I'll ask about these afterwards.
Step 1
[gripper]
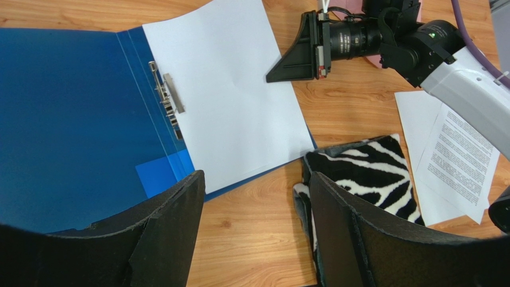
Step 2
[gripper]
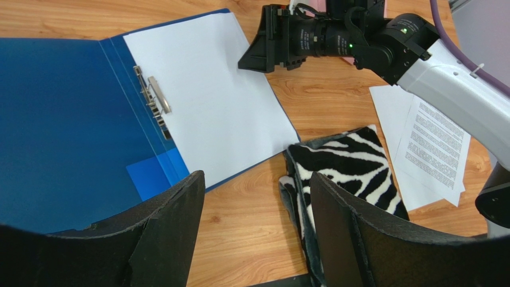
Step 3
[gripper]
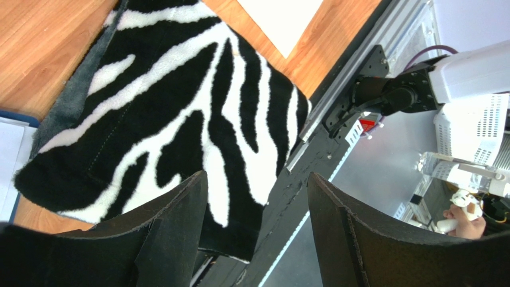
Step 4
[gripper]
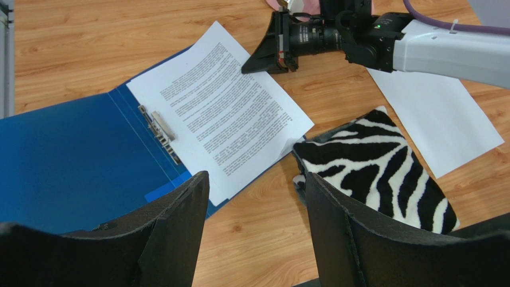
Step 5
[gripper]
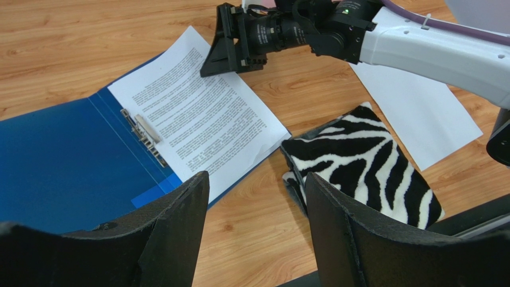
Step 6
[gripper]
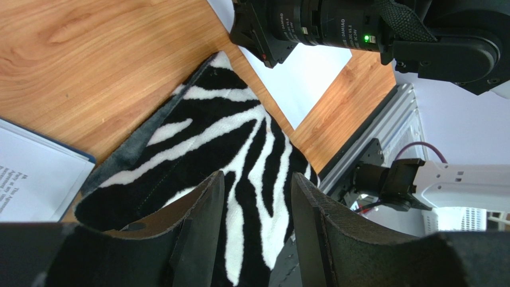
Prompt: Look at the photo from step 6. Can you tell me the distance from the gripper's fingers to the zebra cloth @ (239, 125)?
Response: 16.9 centimetres.

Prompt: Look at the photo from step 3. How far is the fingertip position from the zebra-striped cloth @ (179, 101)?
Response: 14.2 centimetres.

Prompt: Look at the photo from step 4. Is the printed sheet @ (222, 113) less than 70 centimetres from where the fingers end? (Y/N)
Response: Y.

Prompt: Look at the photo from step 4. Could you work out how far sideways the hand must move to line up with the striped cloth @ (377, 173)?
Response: 21.4 centimetres right.

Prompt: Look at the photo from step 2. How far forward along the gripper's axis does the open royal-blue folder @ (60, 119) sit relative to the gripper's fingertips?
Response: 20.0 centimetres.

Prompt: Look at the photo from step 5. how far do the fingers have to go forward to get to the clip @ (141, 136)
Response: 24.1 centimetres.

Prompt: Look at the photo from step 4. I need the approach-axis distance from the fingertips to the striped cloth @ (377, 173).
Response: 18.1 centimetres.

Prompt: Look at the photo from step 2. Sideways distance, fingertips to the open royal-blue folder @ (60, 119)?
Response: 30.8 centimetres left.

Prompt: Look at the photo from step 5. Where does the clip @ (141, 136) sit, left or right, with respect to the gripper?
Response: Left.

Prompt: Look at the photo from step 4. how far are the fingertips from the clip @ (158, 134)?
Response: 39.1 centimetres.

